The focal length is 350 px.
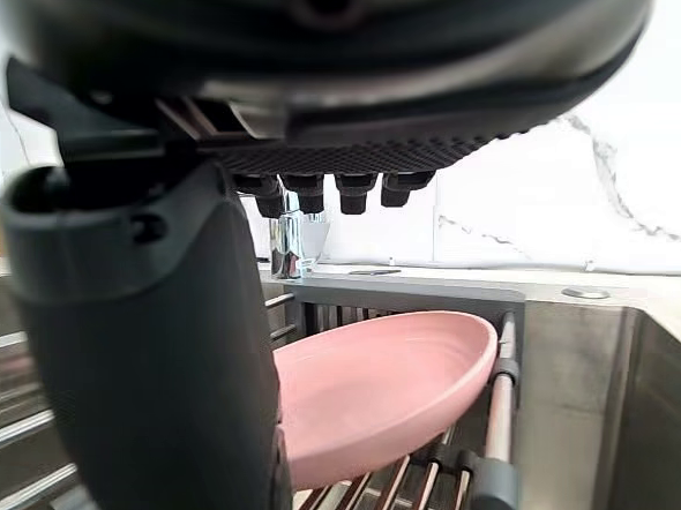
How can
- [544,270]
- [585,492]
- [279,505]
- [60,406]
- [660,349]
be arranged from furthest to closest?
1. [544,270]
2. [585,492]
3. [660,349]
4. [279,505]
5. [60,406]

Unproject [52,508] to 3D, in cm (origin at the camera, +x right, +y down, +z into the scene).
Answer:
(-12.9, 11.3, 14.8)

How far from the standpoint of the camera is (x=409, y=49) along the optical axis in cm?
4.2

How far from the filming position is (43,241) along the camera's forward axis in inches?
1.57

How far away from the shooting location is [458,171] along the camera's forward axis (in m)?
0.40

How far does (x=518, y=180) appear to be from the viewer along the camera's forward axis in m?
0.37

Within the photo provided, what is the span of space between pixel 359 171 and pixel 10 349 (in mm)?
238

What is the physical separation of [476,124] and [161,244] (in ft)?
0.16

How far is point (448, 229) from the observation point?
0.41m

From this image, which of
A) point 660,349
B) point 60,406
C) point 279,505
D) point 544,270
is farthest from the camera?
point 544,270

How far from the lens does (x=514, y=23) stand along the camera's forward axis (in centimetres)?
4.0

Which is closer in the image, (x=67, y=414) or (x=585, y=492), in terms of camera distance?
(x=67, y=414)

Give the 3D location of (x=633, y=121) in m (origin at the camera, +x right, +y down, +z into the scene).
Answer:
(0.269, -0.122, 0.322)

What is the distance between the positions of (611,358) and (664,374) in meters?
0.05

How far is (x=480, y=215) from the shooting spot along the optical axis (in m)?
0.39

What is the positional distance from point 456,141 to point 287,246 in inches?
12.12

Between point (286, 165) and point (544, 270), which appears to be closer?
point (286, 165)

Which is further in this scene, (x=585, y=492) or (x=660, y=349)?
(x=585, y=492)

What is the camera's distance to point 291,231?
1.186 feet

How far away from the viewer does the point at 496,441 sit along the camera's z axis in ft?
0.33

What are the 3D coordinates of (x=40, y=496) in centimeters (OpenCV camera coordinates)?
(-13.4, 10.8, 14.8)

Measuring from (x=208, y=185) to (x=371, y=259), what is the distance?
0.41m

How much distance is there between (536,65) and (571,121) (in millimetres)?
373
